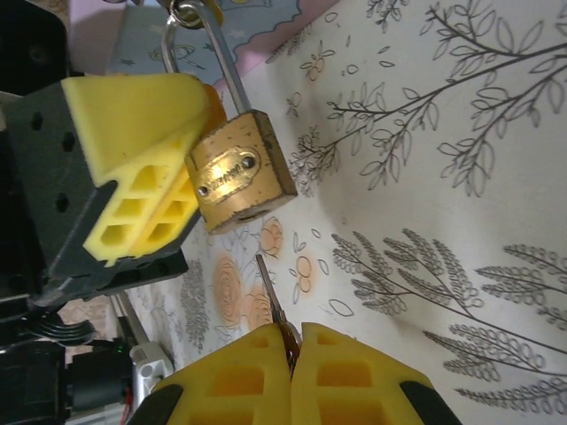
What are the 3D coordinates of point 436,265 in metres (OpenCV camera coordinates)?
(0.037, 0.013, 0.084)

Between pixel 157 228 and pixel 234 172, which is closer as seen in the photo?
pixel 234 172

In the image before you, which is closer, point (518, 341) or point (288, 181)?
point (518, 341)

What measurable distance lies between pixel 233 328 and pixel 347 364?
12.3 centimetres

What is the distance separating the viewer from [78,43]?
0.140m

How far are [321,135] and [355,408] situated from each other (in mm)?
87

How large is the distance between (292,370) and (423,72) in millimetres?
77

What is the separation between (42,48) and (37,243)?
90 mm

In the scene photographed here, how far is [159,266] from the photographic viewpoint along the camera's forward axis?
0.518ft

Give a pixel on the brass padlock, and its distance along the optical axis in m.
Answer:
[239,173], 0.095 m

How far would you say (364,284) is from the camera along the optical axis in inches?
4.10

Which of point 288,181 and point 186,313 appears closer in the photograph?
point 288,181

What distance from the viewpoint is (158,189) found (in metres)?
0.109

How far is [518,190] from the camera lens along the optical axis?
0.069m

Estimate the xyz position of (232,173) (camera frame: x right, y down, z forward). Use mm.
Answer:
(-15, -11, 96)

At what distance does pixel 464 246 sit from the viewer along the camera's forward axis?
78 millimetres

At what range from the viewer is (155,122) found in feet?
0.318

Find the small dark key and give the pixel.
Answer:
(271,292)

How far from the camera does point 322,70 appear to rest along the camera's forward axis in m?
0.121
